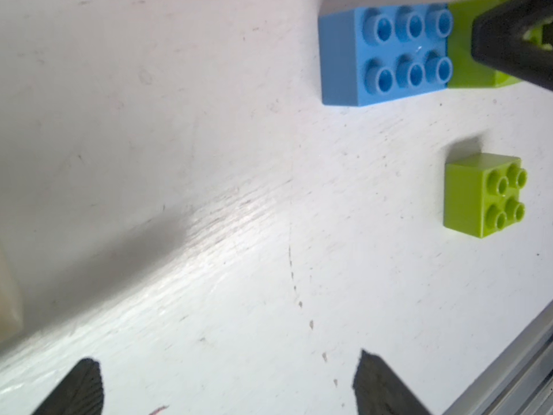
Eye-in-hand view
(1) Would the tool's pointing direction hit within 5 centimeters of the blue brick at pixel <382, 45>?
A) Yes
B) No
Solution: B
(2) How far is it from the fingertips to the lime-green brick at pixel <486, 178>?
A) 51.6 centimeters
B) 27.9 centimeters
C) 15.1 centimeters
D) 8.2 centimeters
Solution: C
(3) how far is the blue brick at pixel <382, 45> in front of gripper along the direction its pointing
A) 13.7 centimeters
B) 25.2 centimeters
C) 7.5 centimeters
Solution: C
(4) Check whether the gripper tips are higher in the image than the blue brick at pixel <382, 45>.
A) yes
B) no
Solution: B
